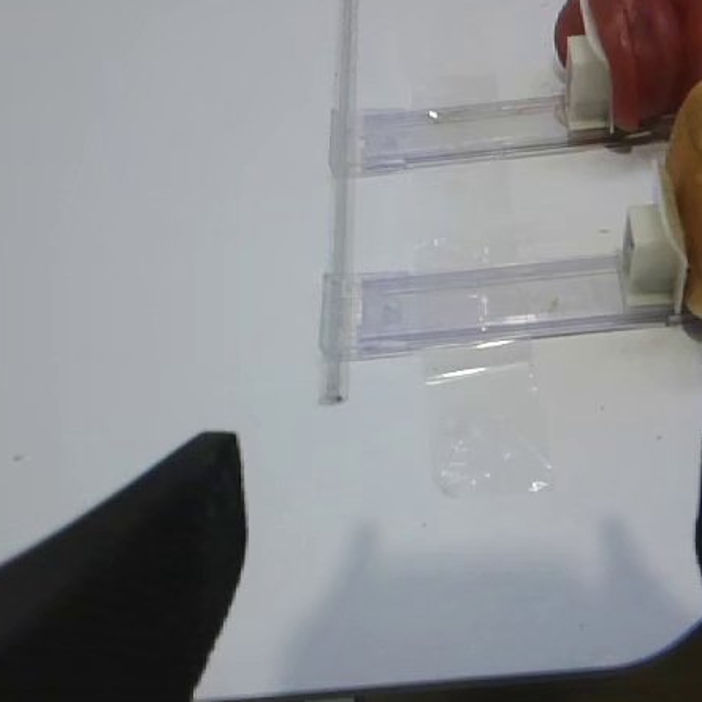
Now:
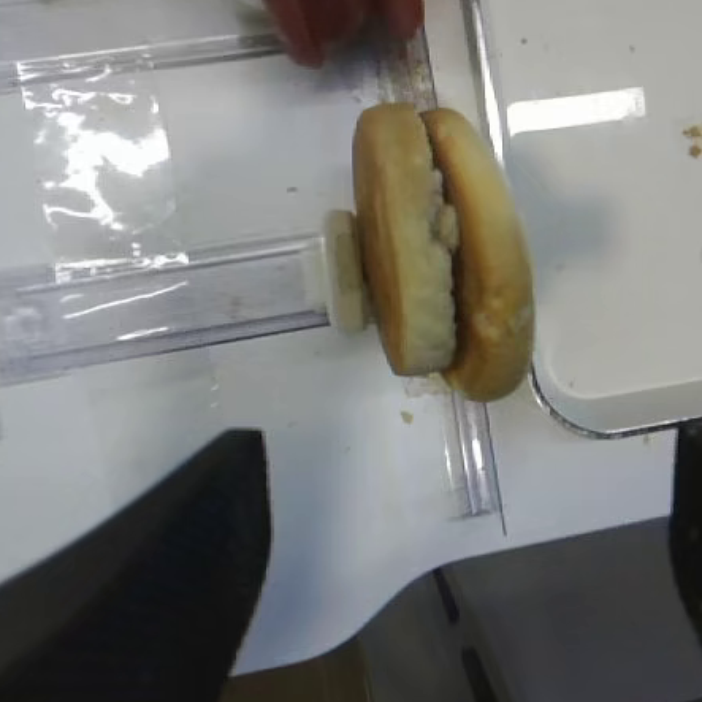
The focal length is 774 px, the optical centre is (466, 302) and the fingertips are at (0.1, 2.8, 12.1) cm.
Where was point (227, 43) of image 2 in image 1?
[559, 138]
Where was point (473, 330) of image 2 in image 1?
out of view
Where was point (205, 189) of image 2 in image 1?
[533, 229]
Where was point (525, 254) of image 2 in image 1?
out of view
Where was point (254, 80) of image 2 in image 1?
[578, 164]
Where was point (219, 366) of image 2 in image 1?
[537, 359]
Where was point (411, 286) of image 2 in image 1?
out of view
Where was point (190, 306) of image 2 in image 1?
[517, 306]
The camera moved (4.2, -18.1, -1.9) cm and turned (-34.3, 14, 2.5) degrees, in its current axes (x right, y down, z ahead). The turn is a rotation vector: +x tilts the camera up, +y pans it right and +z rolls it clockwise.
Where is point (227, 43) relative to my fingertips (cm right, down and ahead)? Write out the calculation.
Same point in image 1: (559, 138)
Lens distortion: small
Without the rotation = (559, 138) rotated by (34.3, -14, -2.5) degrees = (337, -512)
Shift in y = -512 - 43 = -555 px
Pixels from centre = -512 - 302 = -814 px
Depth = (focal length * move down - pixels from centre * move ahead) / shift = (774 * (-18.1) - (-814) * (-1.9)) / (-555) = (-14009.4 - 1546.6) / (-555) = -15556 / (-555) = 28.0 cm
Right of the camera = (x - centre x) * depth / focal length = (227 - 466) * 28.0 / 774 = -8.6 cm
Down from the camera = (y - centre y) * depth / focal length = (43 - 302) * 28.0 / 774 = -9.4 cm
Offset = (right, down, depth) - fingertips = (-8.6, -9.4, 28.0) - (0.1, 2.8, 12.1) = (-8.7, -12.2, 15.9) cm
If I closed now, would that point be between the fingertips? no
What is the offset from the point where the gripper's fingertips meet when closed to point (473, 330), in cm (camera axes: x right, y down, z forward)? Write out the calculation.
Same point in image 1: out of view, so can't triangulate
Estimated depth ≈ 21.5 cm
Right of the camera = (x - centre x) * depth / focal length = (473 - 466) * 21.5 / 774 = 0.2 cm
Down from the camera = (y - centre y) * depth / focal length = (330 - 302) * 21.5 / 774 = 0.8 cm
Offset = (right, down, depth) - fingertips = (0.2, 0.8, 21.5) - (0.1, 2.8, 12.1) = (0.1, -2.0, 9.4) cm
If I closed now, would that point be between the fingertips? no
